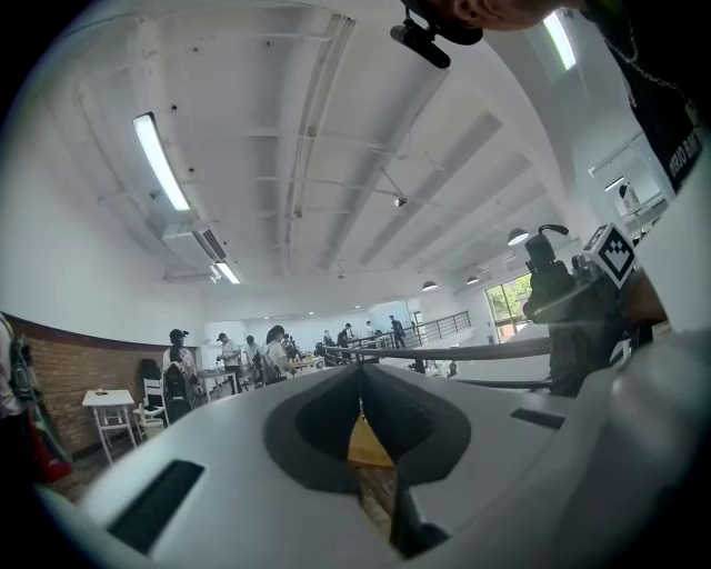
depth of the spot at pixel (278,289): 4.61m.
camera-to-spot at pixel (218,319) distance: 3.82m.
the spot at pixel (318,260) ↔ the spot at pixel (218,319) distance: 3.32m.
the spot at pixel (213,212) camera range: 2.01m.
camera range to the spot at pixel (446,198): 3.06m.
